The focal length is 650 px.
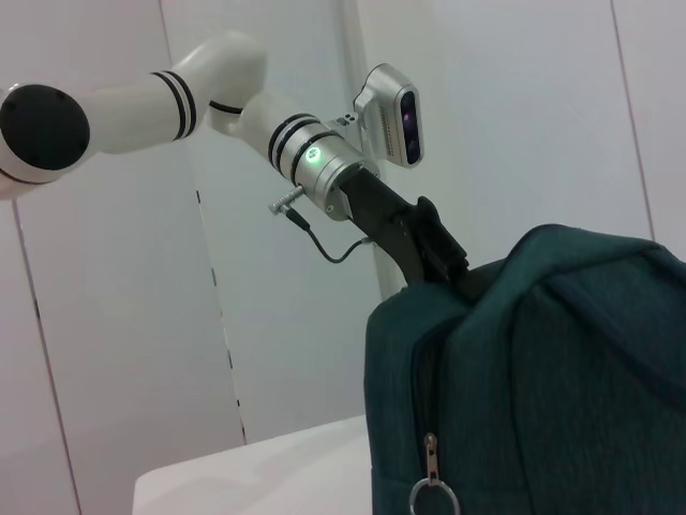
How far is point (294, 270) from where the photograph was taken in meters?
1.428

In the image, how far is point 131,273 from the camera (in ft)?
4.646

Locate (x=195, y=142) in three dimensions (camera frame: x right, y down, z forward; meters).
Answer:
(-0.336, -0.254, 1.413)

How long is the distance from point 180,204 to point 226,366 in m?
0.371

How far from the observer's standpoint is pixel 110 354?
138.9 centimetres

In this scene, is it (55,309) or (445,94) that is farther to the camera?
(55,309)

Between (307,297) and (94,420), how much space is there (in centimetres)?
50.8

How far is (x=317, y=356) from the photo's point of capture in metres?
1.434

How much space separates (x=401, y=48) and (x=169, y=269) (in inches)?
27.12

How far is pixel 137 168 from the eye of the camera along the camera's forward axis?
142.1 cm

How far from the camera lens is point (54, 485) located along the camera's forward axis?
135.1cm

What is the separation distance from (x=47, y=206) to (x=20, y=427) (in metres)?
0.462

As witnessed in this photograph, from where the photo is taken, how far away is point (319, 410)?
4.714ft

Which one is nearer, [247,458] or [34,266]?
[247,458]

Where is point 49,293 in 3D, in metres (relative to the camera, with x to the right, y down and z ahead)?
(-0.636, 0.072, 1.386)

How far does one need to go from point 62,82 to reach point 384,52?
27.51 inches

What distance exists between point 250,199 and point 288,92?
24.3 centimetres

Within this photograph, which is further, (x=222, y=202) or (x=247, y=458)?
(x=222, y=202)

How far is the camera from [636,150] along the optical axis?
674mm

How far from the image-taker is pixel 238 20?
1.389 meters

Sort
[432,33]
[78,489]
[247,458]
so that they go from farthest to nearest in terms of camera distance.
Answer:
1. [78,489]
2. [432,33]
3. [247,458]

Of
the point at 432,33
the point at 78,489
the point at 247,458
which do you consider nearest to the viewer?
the point at 247,458

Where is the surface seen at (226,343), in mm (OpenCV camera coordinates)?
(-273, 186, 1433)
